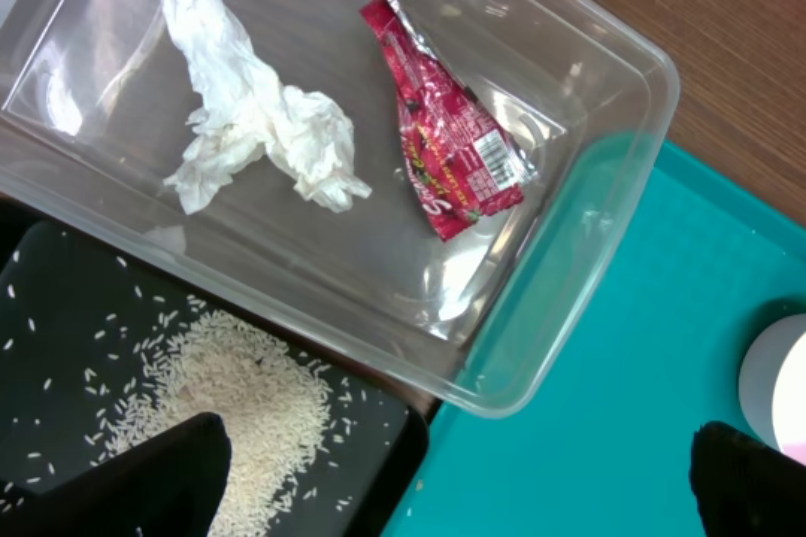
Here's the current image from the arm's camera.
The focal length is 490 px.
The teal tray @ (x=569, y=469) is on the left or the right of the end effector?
right
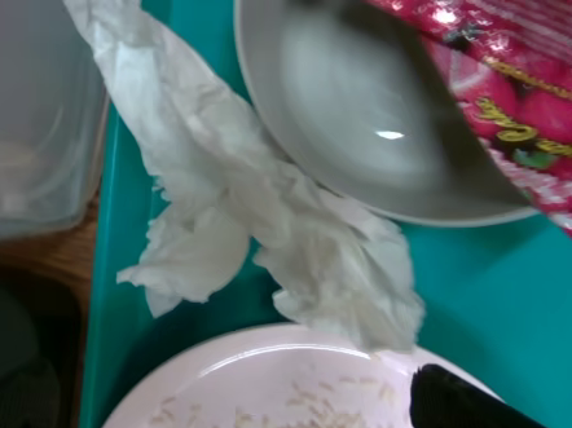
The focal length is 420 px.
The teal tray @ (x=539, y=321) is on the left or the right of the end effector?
right
